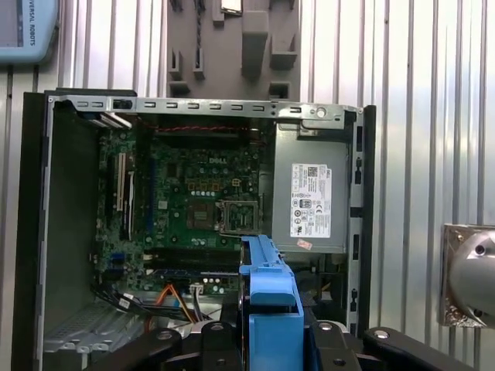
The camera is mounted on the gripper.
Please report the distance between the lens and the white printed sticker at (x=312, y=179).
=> 32.5 cm.
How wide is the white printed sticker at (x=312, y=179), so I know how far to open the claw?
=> 4.2 cm.
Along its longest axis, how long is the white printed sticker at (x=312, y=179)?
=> 7.6 cm.
